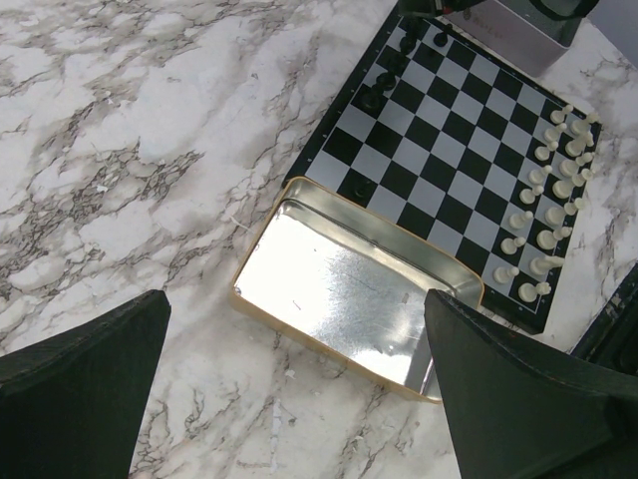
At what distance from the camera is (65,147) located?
14.51 inches

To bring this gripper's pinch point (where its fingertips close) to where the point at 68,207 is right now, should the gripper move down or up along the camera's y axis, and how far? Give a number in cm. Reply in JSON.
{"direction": "up", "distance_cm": 4.7}

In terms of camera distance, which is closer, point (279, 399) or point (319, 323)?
point (279, 399)

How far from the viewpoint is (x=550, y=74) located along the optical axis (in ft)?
1.786

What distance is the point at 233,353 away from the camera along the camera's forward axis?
0.350 m

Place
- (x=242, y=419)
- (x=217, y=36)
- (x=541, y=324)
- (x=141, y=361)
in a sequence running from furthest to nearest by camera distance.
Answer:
(x=217, y=36) > (x=541, y=324) > (x=242, y=419) > (x=141, y=361)

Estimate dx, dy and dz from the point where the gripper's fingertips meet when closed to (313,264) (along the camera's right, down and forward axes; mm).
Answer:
(3, 2, 238)

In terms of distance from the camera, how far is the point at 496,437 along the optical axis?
0.092m

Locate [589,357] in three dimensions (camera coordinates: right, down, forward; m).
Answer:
(0.273, 0.119, 0.432)

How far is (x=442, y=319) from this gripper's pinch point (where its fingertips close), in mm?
49

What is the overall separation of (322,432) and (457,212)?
240 mm

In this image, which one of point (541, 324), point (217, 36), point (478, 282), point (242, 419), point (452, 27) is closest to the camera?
point (242, 419)

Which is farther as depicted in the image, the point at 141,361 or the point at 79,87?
the point at 79,87

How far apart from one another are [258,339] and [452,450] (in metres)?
0.193

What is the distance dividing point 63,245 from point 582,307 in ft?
1.629

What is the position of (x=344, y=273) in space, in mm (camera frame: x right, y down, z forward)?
(23, 31, 391)

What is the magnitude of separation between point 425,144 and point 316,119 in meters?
0.113

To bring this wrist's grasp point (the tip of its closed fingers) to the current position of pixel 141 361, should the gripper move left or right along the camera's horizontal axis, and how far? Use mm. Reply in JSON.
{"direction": "left", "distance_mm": 43}

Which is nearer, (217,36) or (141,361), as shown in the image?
(141,361)

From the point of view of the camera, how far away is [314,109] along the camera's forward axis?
0.442m

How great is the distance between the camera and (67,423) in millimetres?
86

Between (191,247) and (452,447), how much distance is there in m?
0.282

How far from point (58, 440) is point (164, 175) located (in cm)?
32.6

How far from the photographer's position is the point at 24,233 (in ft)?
1.114

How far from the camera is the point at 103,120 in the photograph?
0.385m

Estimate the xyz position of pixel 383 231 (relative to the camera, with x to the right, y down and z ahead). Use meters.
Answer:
(0.056, -0.007, 0.378)

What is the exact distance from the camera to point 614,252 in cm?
48.1
